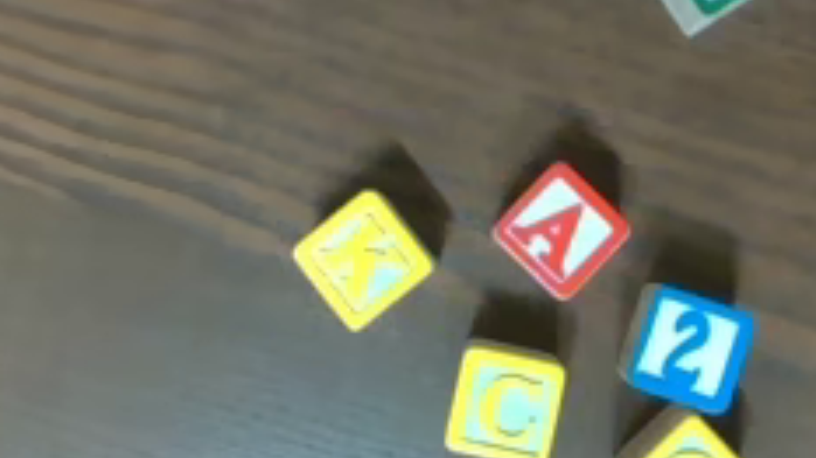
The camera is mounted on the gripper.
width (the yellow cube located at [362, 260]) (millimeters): 30
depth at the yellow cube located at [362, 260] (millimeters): 327
